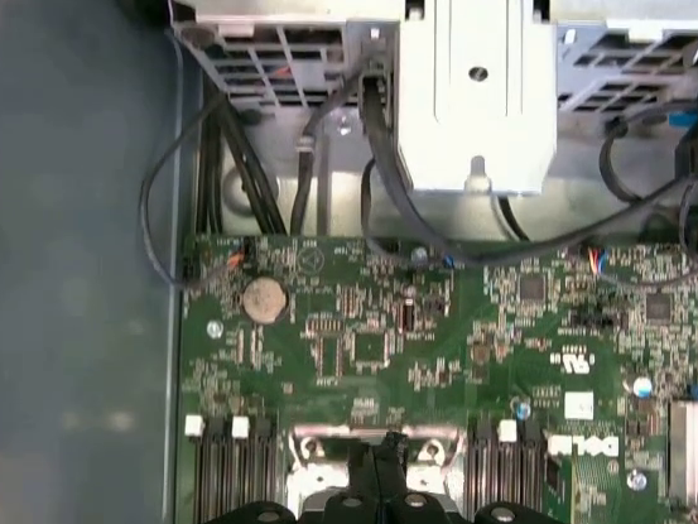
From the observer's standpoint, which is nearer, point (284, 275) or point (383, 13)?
point (383, 13)

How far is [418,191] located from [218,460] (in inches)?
6.17

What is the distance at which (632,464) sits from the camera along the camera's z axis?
22.8 cm

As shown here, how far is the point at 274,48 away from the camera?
0.18 m

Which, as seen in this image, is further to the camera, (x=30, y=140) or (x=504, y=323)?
(x=504, y=323)

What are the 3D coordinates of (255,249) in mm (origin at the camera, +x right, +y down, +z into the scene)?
(-44, -6, 235)

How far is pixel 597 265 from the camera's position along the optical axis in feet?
0.70

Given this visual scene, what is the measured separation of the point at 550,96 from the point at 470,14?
3.5 cm

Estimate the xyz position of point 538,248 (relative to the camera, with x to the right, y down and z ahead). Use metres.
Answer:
(0.085, -0.006, 0.224)

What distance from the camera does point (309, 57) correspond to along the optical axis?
18.5 centimetres

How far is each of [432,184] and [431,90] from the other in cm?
2.9

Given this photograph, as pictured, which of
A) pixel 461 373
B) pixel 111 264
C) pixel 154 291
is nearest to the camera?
pixel 111 264

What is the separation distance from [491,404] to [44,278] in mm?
187

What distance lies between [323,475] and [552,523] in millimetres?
142

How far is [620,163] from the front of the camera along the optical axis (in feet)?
0.81

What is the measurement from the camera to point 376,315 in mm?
233

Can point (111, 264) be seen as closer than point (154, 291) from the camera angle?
Yes

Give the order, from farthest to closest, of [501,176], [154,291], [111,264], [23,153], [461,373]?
[461,373], [154,291], [111,264], [501,176], [23,153]

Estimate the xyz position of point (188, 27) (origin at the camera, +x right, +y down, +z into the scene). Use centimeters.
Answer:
(-5.3, -7.7, 16.2)

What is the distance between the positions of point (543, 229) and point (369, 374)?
4.35 inches

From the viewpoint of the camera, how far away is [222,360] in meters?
0.23

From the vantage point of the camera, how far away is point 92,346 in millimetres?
161

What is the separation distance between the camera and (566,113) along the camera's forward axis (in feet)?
0.78
